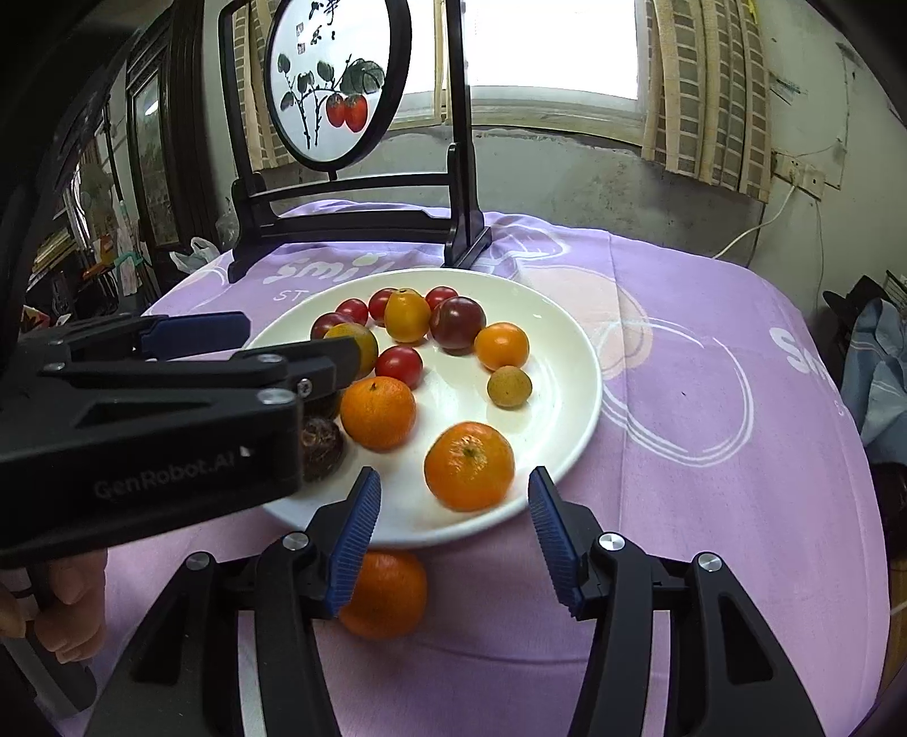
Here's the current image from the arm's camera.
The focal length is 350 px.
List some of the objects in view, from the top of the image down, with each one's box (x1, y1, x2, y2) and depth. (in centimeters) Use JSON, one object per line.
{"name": "black decorative stand", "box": [219, 0, 491, 282], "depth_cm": 34.6}
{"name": "white plastic bag", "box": [170, 237, 220, 274], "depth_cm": 89.3}
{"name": "white plate", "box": [249, 268, 602, 548], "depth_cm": 20.0}
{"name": "red cherry tomato", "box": [425, 286, 459, 311], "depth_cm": 28.0}
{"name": "red cherry tomato", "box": [368, 288, 395, 325], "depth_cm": 28.1}
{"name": "yellow cherry tomato", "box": [384, 289, 431, 343], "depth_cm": 25.2}
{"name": "dark brown wrinkled fruit", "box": [430, 297, 486, 353], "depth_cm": 24.4}
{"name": "red cherry tomato", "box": [335, 298, 369, 326], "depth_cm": 27.7}
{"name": "red cherry tomato", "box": [375, 345, 423, 389], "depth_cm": 22.3}
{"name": "dark brown wrinkled fruit", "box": [300, 417, 344, 482], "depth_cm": 18.1}

